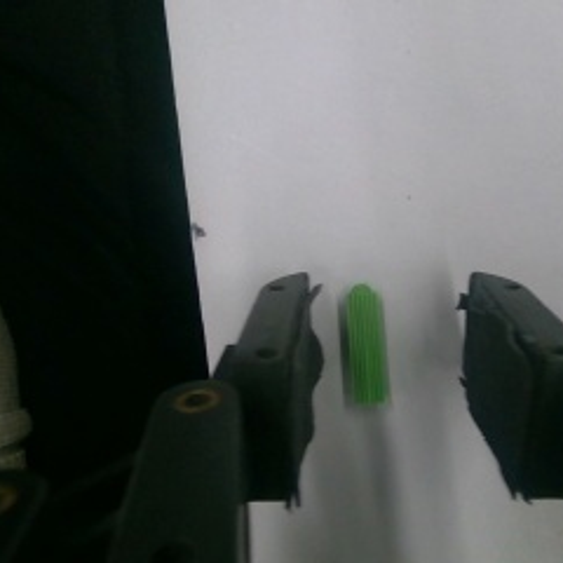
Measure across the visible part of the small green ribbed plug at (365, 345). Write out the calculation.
Real span ≈ 2.5 cm
Edges: (361, 284), (370, 404)
Apparent span = √((370 - 361)² + (404 - 284)²) = 120 px
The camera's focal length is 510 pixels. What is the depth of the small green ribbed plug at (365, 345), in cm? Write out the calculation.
Distance = focal length × real span / apparent span = 510 × 2.5 / 120 = 10.6 cm
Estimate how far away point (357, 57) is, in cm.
11.7
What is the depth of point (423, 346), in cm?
11.3
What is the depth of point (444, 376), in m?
0.113
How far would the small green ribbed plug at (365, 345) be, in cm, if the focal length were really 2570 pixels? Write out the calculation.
Distance = focal length × real span / apparent span = 2570 × 2.5 / 120 = 53.5 cm
